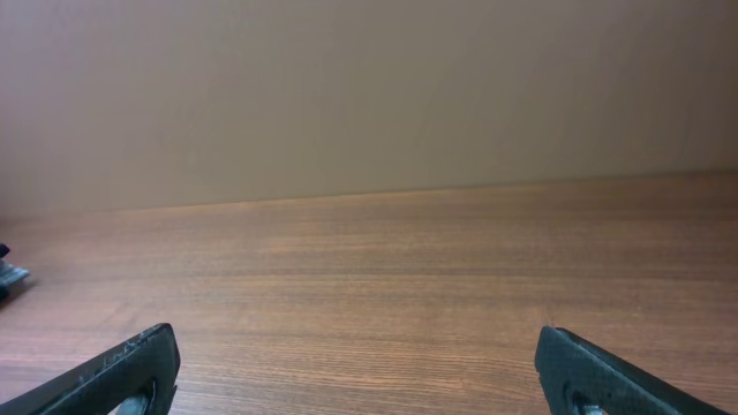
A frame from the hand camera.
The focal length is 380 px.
the point at column 474, row 115 vs the point at column 309, row 300 farther - the point at column 474, row 115
farther from camera (the point at column 43, row 372 vs the point at column 467, row 143) - the point at column 467, row 143
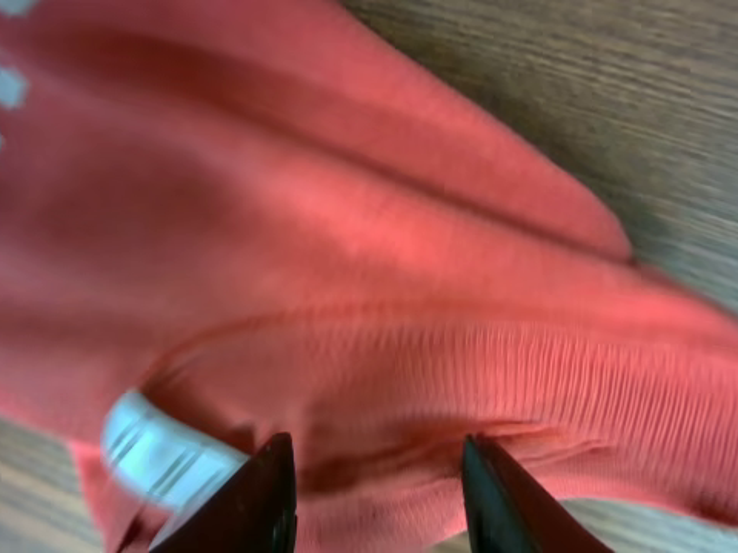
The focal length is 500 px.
the point at column 285, row 34 vs the point at column 297, row 387 farther - the point at column 297, row 387
farther from camera (the point at column 617, row 22 vs the point at column 635, row 484) - the point at column 635, row 484
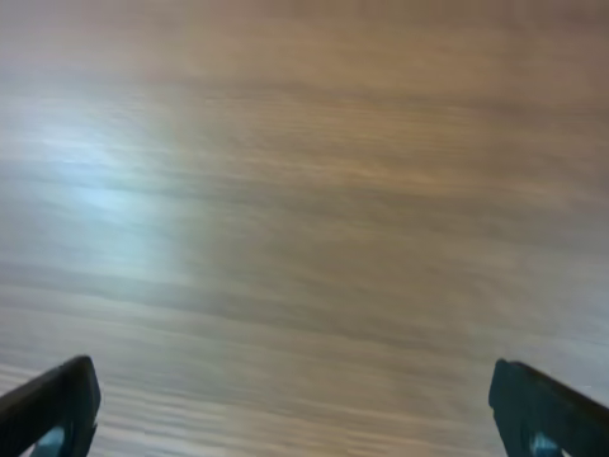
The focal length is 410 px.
farther from camera (the point at column 95, row 50 vs the point at column 532, row 284) - the point at column 95, row 50
